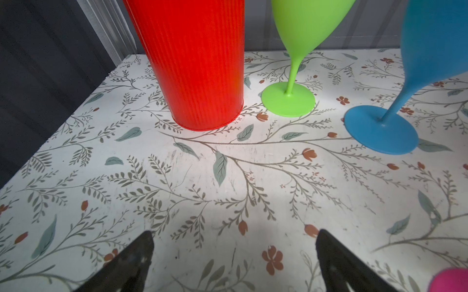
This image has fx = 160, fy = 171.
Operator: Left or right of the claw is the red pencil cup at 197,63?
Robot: Left for the red pencil cup at 197,63.
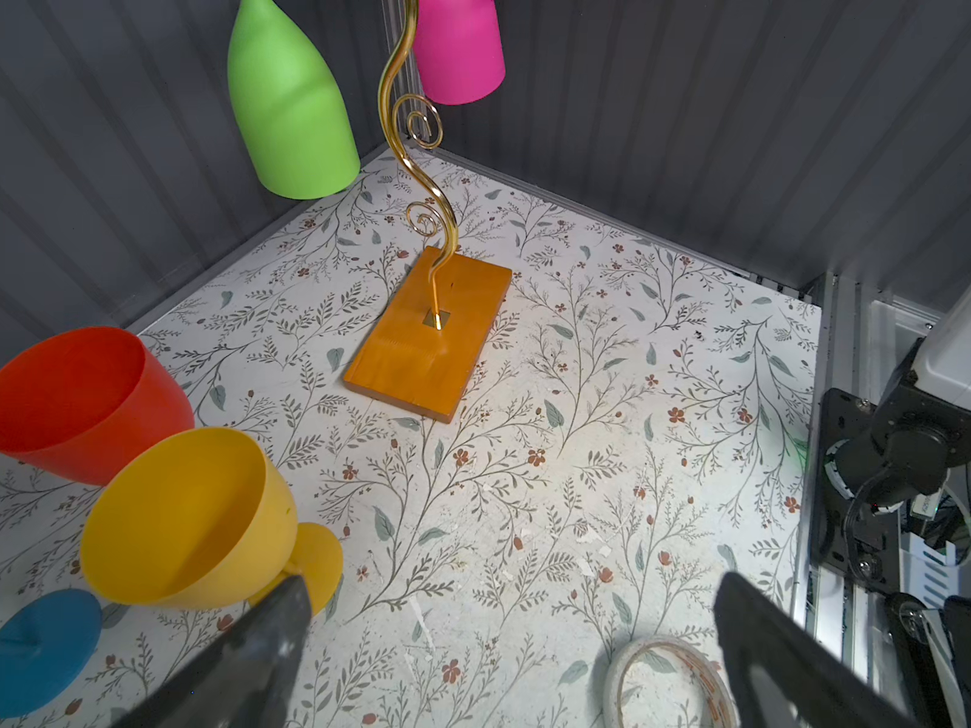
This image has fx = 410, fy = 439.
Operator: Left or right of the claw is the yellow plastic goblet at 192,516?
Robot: Left for the yellow plastic goblet at 192,516.
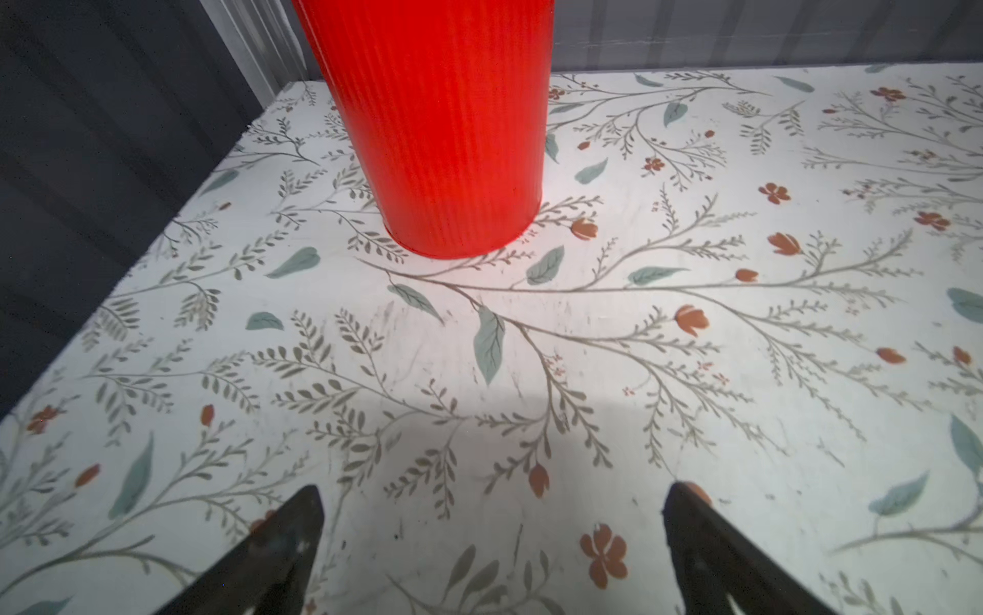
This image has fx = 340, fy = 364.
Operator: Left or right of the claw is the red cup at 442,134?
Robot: Left for the red cup at 442,134.
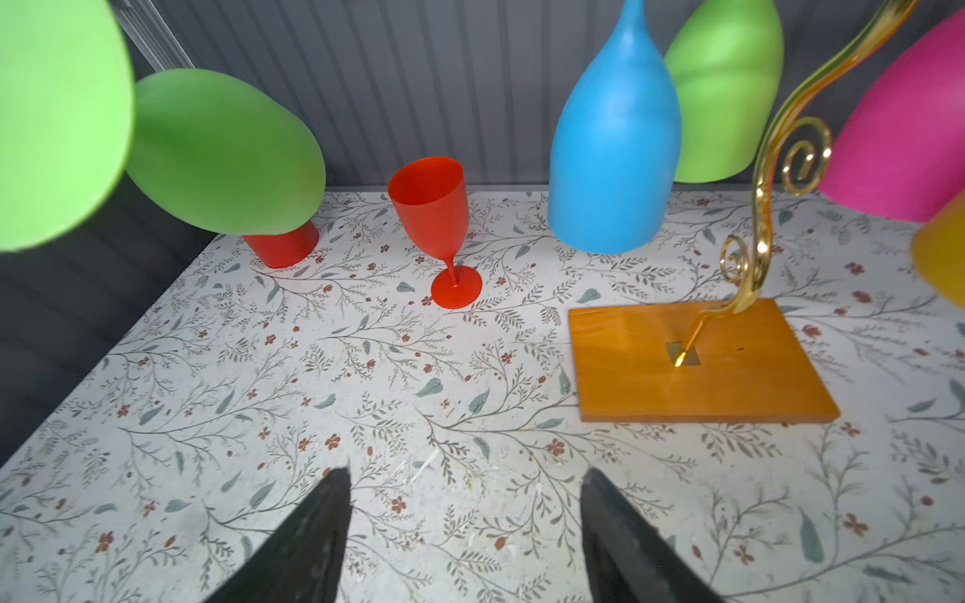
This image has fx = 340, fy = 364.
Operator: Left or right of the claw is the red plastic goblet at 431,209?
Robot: Left for the red plastic goblet at 431,209.
